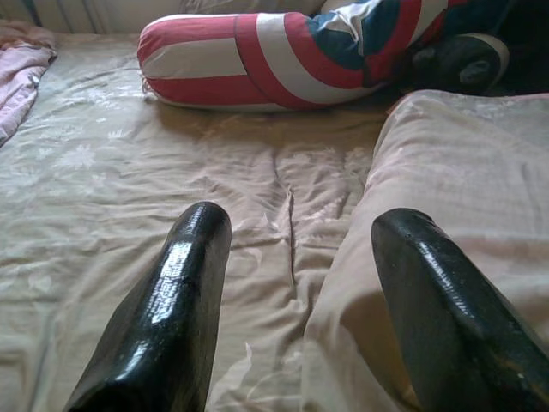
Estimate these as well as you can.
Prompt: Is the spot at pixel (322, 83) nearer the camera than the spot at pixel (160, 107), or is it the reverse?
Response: The spot at pixel (322, 83).

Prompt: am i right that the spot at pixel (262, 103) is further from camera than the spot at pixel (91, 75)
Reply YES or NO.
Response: NO.

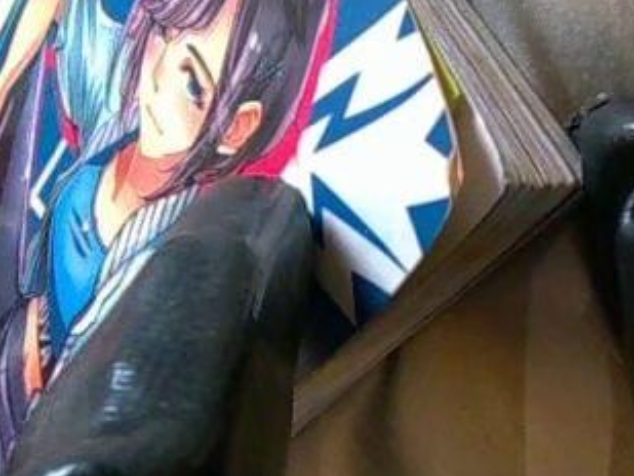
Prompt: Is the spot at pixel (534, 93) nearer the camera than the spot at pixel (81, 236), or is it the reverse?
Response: The spot at pixel (534, 93).

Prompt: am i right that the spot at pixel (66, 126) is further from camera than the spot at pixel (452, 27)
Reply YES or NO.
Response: YES.

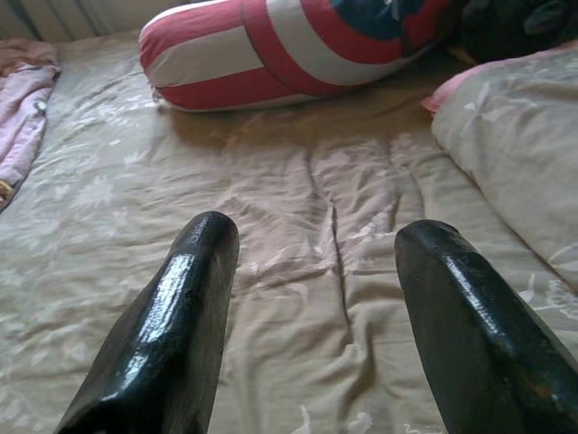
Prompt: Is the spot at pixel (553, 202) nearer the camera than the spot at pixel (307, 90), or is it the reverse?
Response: The spot at pixel (553, 202).

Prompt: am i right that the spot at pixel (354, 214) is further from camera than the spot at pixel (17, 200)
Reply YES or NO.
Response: NO.

